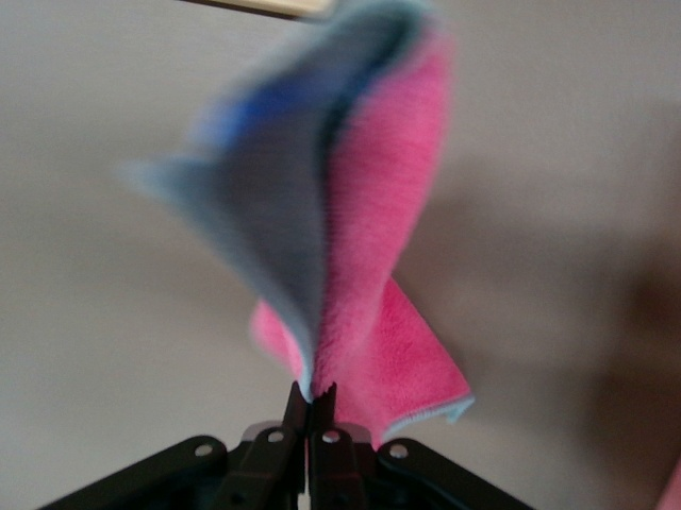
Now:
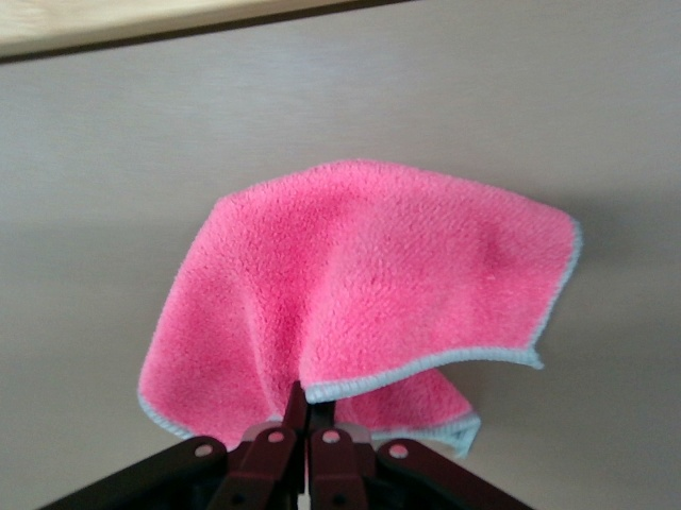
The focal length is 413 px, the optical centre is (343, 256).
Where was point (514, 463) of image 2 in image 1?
[228, 330]
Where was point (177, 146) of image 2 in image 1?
[55, 53]
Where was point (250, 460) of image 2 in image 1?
on the gripper
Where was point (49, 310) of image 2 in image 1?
out of view
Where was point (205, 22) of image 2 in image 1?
out of view
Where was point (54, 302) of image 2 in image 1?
out of view
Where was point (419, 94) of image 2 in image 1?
[206, 68]
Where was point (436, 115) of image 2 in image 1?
[214, 85]
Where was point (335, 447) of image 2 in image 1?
on the gripper
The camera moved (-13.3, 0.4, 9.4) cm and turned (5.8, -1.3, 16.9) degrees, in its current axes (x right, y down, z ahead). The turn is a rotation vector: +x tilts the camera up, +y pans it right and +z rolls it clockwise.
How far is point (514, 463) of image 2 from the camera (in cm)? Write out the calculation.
In image 1: (228, 330)
Lens distortion: small
With the camera's turn undone = (228, 330) rotated by (-5.8, 1.3, -16.9) degrees = (268, 403)
Shift in x = 268 - 514 = -246 px
Pixels from centre = 268 - 343 = -75 px
Depth = (focal length × move right - pixels from centre × move ahead) / shift = (413 × (-13.3) - (-75) × 9.4) / (-246) = (-5492.9 - (-705)) / (-246) = -4787.9 / (-246) = 19.5 cm
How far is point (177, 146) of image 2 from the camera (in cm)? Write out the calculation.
In image 1: (55, 53)
Lens distortion: small
With the camera's turn undone = (55, 53) rotated by (-5.8, 1.3, -16.9) degrees = (39, 190)
Shift in x = 39 - 177 = -138 px
Pixels from centre = 39 - 343 = -304 px
Depth = (focal length × move right - pixels from centre × move ahead) / shift = (413 × (-13.3) - (-304) × 9.4) / (-138) = (-5492.9 - (-2857.6)) / (-138) = -2635.3 / (-138) = 19.1 cm
